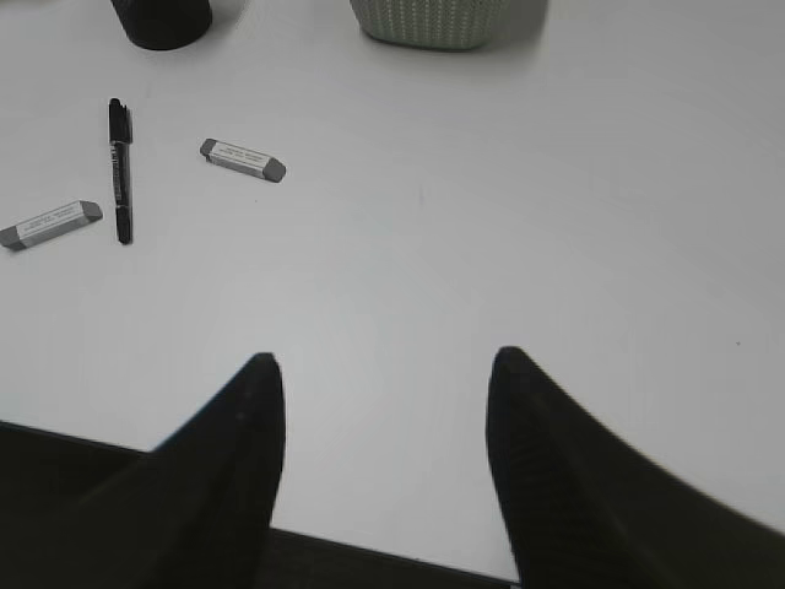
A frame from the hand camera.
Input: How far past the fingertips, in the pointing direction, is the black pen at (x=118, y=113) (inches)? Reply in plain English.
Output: 15.3 in from the fingertips.
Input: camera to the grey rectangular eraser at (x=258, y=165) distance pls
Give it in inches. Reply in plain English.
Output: The grey rectangular eraser at (x=258, y=165) sits about 17.5 in away.
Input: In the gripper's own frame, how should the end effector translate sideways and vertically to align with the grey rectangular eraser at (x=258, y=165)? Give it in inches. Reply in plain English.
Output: The in-plane displacement from the gripper axis to the grey rectangular eraser at (x=258, y=165) amounts to 3.6 in left and 1.5 in down.
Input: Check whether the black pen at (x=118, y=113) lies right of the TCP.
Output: no
